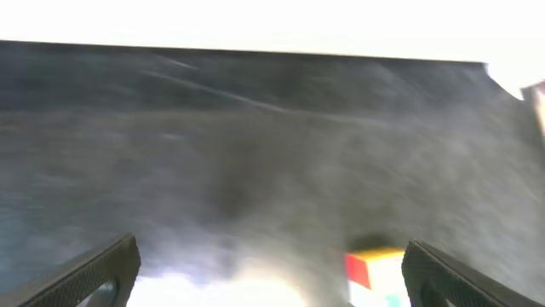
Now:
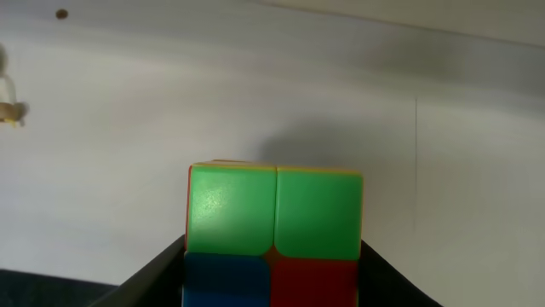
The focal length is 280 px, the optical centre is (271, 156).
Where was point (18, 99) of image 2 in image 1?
out of view
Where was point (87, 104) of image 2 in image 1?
out of view
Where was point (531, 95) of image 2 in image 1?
out of view
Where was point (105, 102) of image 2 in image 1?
out of view
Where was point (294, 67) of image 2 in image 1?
out of view
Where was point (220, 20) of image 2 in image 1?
out of view
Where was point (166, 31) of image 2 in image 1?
out of view
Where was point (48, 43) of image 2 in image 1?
out of view
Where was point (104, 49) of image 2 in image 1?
out of view
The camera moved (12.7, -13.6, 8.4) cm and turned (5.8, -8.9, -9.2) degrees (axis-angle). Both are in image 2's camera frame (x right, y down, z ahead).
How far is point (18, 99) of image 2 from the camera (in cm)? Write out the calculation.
In image 1: out of view, so can't triangulate
Depth by eye ≈ 17.7 cm
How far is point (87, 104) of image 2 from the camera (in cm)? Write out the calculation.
In image 1: out of view, so can't triangulate
Depth by eye ≈ 17.9 cm
